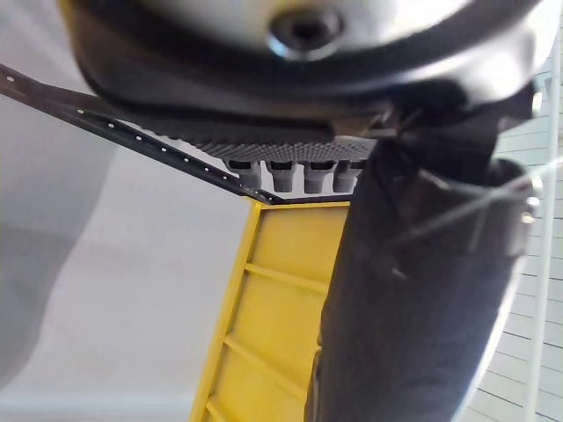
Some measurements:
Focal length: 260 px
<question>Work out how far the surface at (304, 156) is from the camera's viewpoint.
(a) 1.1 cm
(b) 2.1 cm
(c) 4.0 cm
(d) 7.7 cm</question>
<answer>d</answer>
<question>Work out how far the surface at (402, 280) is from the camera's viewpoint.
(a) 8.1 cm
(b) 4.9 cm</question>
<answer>b</answer>
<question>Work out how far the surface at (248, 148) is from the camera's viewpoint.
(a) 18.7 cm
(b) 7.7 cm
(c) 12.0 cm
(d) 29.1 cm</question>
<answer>b</answer>
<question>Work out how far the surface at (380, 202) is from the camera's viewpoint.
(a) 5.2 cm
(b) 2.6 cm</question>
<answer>a</answer>
